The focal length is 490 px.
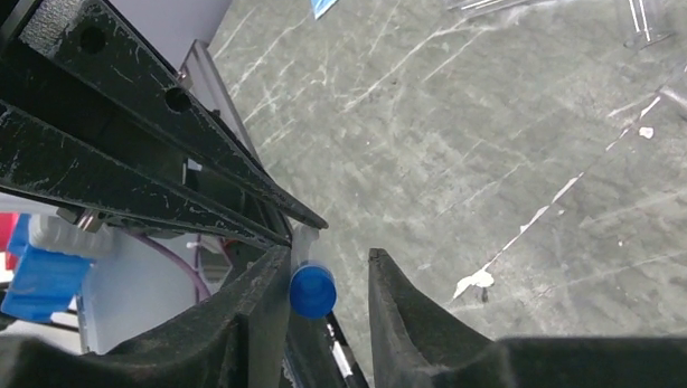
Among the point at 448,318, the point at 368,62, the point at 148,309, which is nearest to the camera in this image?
the point at 448,318

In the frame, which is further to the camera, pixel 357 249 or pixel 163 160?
pixel 357 249

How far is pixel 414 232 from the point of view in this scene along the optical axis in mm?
359

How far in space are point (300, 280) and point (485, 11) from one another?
28.1 centimetres

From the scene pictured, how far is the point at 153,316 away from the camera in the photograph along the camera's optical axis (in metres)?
0.640

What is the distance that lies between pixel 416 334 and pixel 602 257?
0.734 feet

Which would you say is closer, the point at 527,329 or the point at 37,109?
the point at 37,109

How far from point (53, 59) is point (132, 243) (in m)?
0.663

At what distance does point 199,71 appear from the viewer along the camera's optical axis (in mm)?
660

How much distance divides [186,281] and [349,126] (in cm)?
30.1

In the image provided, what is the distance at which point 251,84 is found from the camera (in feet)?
1.864

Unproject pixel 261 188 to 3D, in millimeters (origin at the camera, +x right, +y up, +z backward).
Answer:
(-31, 2, -183)

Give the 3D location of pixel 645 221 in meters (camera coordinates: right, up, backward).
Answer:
(0.156, -0.014, -0.248)

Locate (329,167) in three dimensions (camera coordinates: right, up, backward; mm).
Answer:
(-13, 24, -441)

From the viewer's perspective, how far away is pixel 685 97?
0.243 metres

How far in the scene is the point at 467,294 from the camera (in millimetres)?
318

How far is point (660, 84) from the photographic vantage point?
25.2 cm

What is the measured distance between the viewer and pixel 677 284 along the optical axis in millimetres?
234

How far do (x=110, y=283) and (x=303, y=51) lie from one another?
52.7cm

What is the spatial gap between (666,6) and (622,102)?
0.177 feet

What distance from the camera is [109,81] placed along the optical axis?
0.143 metres

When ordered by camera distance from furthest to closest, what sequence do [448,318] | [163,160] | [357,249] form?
[357,249] → [163,160] → [448,318]

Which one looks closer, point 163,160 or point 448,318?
point 448,318
